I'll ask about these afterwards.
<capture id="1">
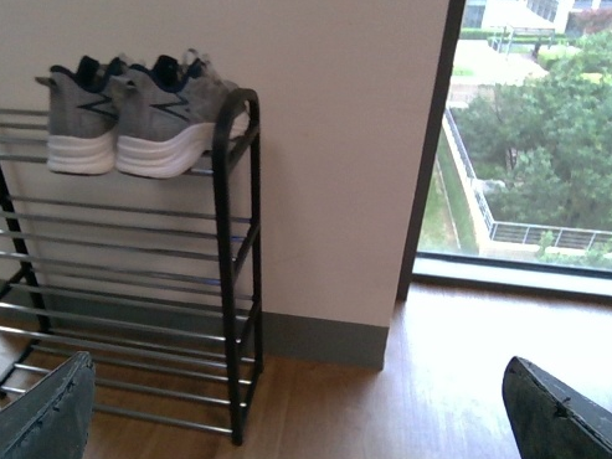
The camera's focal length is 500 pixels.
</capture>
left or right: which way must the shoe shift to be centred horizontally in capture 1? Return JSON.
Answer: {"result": "right"}
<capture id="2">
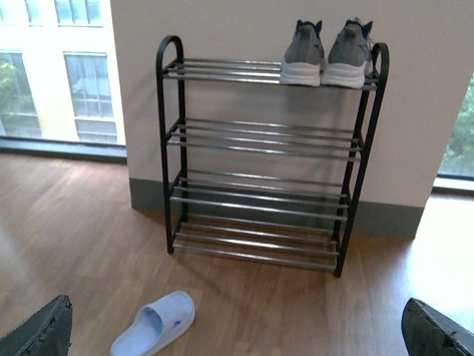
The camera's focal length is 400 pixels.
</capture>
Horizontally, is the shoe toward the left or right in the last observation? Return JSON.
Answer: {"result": "right"}
